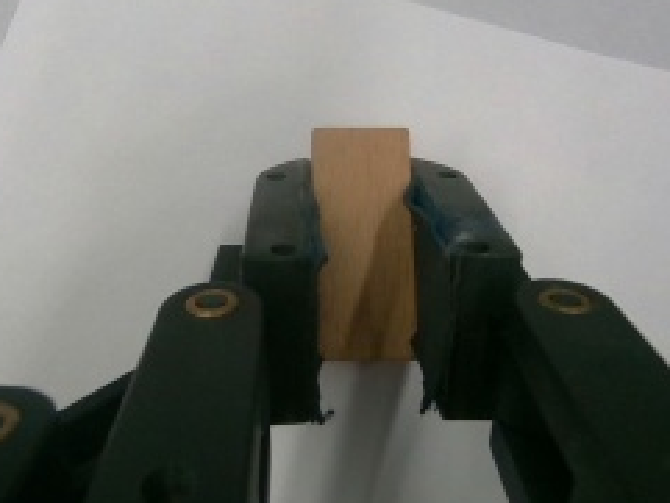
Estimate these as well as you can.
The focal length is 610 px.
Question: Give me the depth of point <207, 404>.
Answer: It's roughly 2.4 inches from the lens.

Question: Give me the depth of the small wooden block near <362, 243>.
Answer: It's roughly 3.9 inches from the lens.

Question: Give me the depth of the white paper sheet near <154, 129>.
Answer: It's roughly 4.6 inches from the lens.

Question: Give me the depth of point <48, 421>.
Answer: It's roughly 2.4 inches from the lens.

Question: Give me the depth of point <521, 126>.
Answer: It's roughly 4.7 inches from the lens.

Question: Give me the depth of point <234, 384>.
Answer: It's roughly 2.5 inches from the lens.

